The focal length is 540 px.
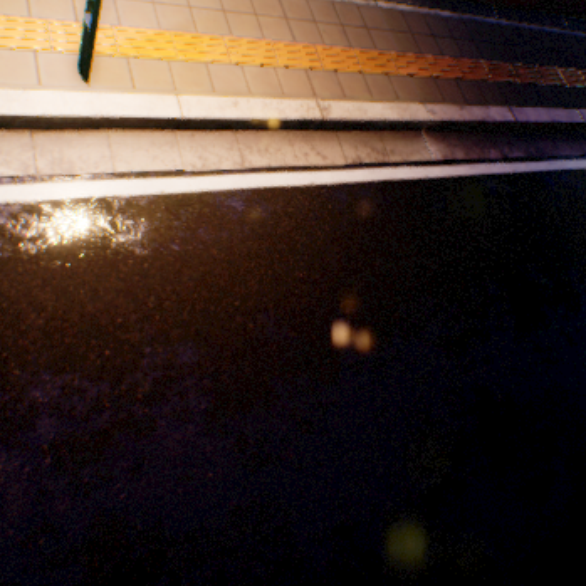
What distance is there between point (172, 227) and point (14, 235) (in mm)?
1073

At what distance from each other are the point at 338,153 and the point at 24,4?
116 inches

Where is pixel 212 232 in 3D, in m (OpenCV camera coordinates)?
(-0.64, -0.50, 4.26)

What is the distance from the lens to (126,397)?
3607 mm

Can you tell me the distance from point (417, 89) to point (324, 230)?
7.27ft

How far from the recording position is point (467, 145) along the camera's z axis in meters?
5.96

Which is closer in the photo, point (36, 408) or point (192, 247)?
point (36, 408)

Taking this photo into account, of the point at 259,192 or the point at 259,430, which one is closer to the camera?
the point at 259,430

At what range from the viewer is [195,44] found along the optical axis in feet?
15.0

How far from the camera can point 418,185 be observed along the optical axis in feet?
17.8

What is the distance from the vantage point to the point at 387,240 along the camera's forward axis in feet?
16.3

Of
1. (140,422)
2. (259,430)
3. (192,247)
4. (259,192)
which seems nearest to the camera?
(140,422)

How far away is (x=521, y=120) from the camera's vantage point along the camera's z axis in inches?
246

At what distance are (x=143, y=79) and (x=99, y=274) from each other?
1.68m

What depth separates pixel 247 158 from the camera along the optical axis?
4631 mm

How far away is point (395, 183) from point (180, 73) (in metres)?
2.32

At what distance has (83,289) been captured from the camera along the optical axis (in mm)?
3707

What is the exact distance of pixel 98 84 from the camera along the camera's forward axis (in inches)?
159

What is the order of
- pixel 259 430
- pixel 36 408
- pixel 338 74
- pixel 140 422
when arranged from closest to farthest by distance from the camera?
1. pixel 36 408
2. pixel 140 422
3. pixel 259 430
4. pixel 338 74

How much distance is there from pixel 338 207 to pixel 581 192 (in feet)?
12.0

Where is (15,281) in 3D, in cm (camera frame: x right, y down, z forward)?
(-180, -10, 355)

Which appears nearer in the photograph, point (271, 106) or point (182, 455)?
point (182, 455)

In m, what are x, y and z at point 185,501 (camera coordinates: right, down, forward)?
(-0.66, 1.25, 3.55)
